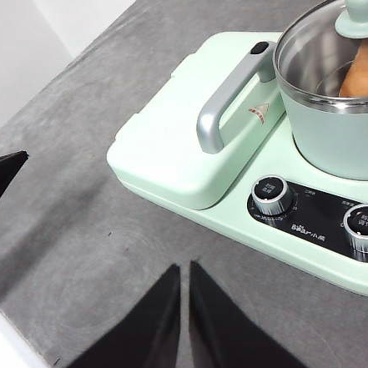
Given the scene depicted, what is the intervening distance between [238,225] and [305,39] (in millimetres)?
182

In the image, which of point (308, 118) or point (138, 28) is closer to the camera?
point (308, 118)

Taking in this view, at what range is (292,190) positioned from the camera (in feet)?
1.139

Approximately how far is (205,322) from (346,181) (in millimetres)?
292

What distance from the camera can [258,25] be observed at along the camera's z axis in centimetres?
67.6

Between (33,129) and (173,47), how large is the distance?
330 mm

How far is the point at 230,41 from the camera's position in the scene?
50.1 cm

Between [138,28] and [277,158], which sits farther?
[138,28]

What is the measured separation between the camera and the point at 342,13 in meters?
0.304

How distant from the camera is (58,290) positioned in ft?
1.540

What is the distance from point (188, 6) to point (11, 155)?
578mm

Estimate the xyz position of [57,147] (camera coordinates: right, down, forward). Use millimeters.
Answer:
(-232, -67, 688)

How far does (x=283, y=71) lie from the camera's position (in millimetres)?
336

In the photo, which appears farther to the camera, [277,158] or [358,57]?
[277,158]

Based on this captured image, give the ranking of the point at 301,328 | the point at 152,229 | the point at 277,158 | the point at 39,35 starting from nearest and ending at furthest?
the point at 301,328
the point at 277,158
the point at 152,229
the point at 39,35

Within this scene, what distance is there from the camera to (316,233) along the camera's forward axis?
31.7 cm

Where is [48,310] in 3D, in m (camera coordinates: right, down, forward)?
(-0.163, 0.152, 0.455)

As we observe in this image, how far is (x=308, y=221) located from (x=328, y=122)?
0.087 meters

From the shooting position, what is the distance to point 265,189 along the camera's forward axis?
343mm

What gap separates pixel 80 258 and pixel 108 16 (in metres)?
1.019

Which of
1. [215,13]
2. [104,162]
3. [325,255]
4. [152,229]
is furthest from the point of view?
[215,13]

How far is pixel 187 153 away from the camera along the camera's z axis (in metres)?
0.396

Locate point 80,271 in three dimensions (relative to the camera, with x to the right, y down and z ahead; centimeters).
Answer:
(-13.0, 11.0, 47.3)
